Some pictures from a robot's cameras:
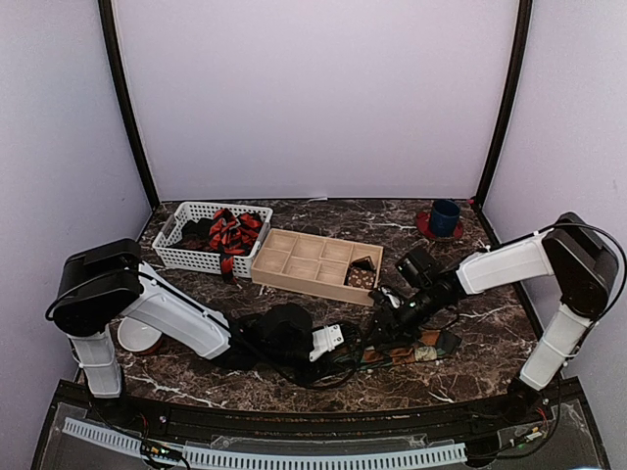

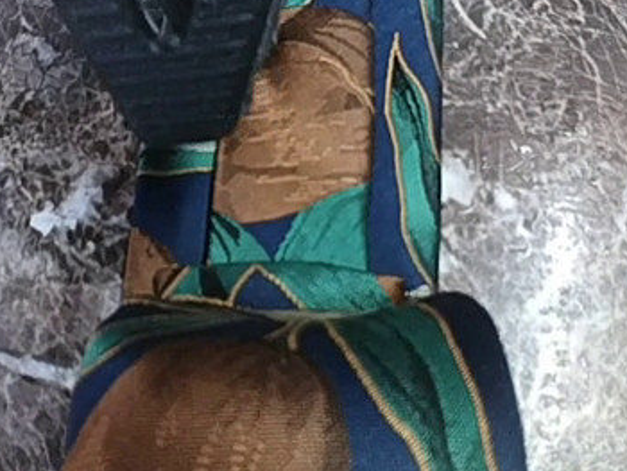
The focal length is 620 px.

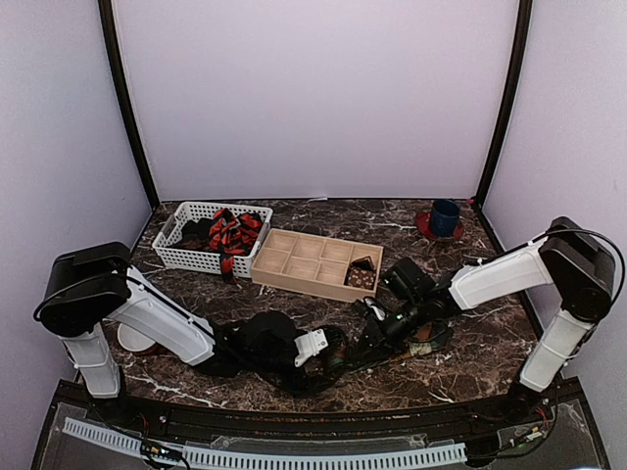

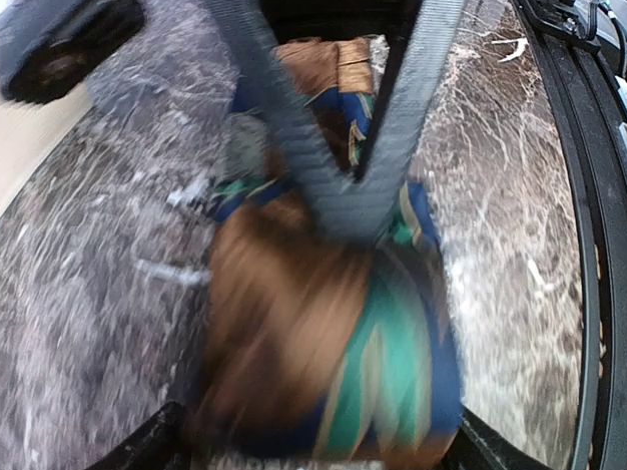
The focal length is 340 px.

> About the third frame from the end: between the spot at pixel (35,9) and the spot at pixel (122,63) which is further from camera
The spot at pixel (35,9)
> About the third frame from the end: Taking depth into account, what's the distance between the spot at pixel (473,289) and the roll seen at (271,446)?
70 millimeters
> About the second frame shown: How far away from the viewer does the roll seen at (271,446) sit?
60 millimeters
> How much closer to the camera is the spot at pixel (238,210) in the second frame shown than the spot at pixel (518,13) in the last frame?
98 millimeters
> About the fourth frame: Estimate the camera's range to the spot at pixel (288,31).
86 millimeters
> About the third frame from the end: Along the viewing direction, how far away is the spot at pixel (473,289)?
119 millimeters
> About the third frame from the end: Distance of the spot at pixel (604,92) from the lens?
133 millimeters
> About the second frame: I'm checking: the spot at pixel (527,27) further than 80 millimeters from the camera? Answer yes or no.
Yes
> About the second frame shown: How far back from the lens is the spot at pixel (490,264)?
121 millimeters
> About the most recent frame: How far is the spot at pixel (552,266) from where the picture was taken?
118 millimeters
